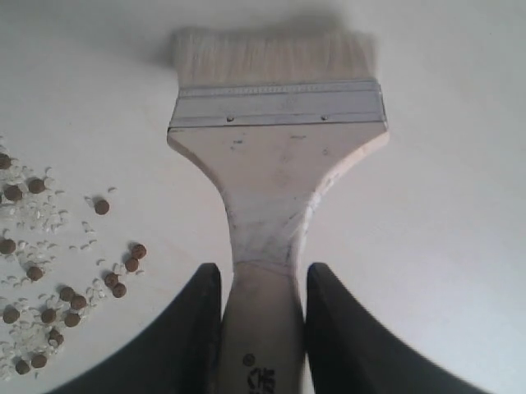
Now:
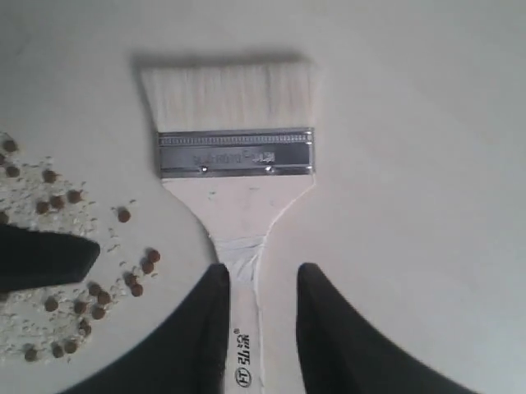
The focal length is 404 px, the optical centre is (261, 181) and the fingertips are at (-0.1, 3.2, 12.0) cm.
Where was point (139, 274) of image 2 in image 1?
[121, 272]
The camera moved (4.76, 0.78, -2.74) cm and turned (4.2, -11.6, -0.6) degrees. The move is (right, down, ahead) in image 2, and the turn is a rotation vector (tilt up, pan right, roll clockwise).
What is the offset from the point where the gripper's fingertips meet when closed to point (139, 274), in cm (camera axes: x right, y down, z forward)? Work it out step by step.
Match in image 1: (121, 272)
Lens distortion: small
Corrected for the turn = (121, 272) rotated by (-4.2, 11.6, 0.6) degrees = (205, 298)
Shift in x = 205 − 139 = 66 px
Pixels from centre = 205 − 261 = -56 px
Depth = (focal length × move right − pixels from centre × move ahead) ÷ shift = (404 × 4.76 − (-56) × (-2.74)) ÷ 66 = (1923.04 − 153.44) ÷ 66 = 1769.6 ÷ 66 = 26.8 cm
Right of the camera = (x − centre x) × depth ÷ focal length = (139 − 261) × 26.8 ÷ 404 = -8.1 cm
Down from the camera = (y − centre y) × depth ÷ focal length = (274 − 181) × 26.8 ÷ 404 = 6.2 cm
From the fingertips = (right, down, depth) − fingertips = (-8.1, 6.2, 26.8) − (-0.1, 3.2, 12.0) = (-8.0, 3.0, 14.8) cm
Between the fingers? no
